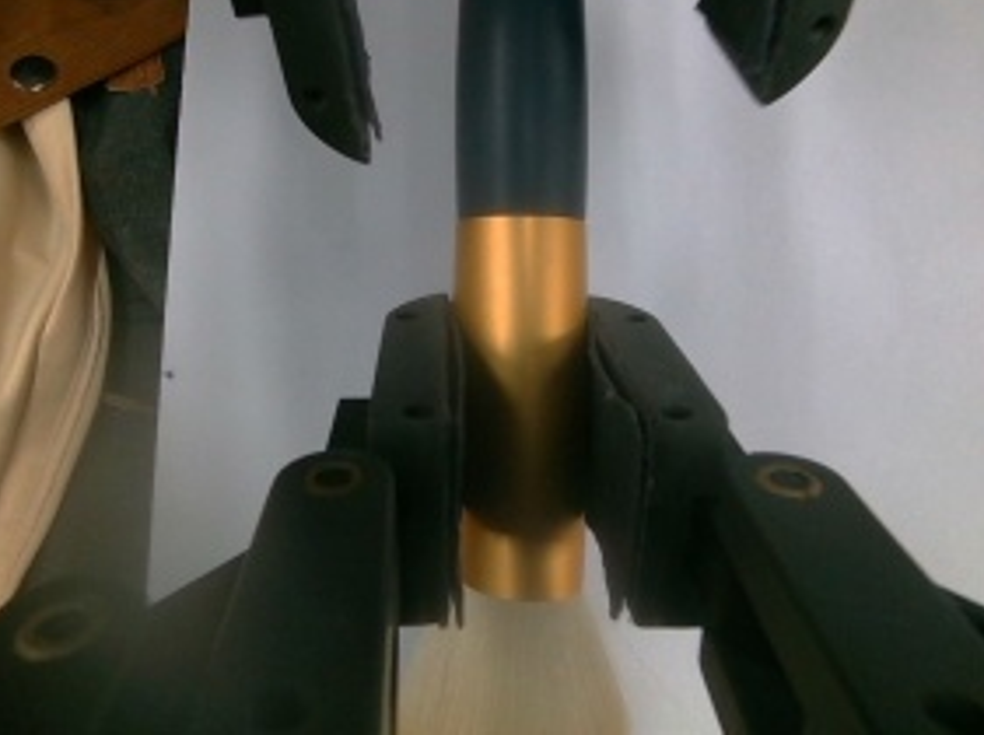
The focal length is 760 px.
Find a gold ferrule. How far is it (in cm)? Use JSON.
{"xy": [523, 253], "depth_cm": 7.9}
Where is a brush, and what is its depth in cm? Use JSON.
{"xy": [516, 306], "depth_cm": 7.9}
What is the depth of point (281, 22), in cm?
8.4
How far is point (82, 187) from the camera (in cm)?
25.4
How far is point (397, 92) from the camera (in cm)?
17.9
